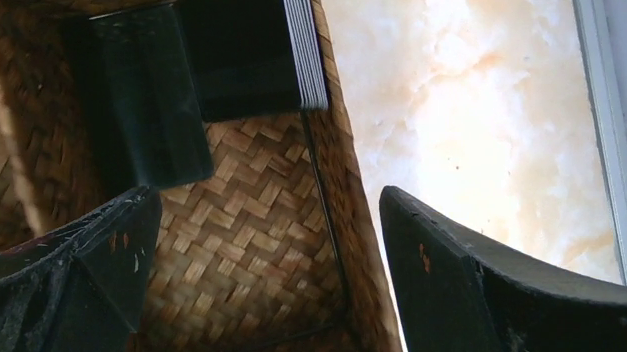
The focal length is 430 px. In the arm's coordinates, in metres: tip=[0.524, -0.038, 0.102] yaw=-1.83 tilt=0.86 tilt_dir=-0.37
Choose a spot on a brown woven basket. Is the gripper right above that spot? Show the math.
Brown woven basket: pixel (266, 279)
Where the gripper would land: (248, 171)
Gap right in the picture ≈ 0.010 m
Gap up in the picture ≈ -0.058 m
Picture right, in the arm's axes = (cos(yaw), sin(yaw)) = (cos(-1.83), sin(-1.83)) = (-0.256, -0.967)
Picture up, in the arm's axes = (-sin(yaw), cos(yaw)) = (0.967, -0.256)
Move = gap right × picture right + gap up × picture up = 0.010 × (-0.256, -0.967) + (-0.058) × (0.967, -0.256) = (-0.059, 0.005) m
Goal = tip + move = (0.524, -0.038) + (-0.059, 0.005) = (0.465, -0.033) m
Distance to move = √((-0.059)² + 0.005²) = 0.059 m
Lined up (within 0.02 m)? 0.059 ≥ 0.02, so no
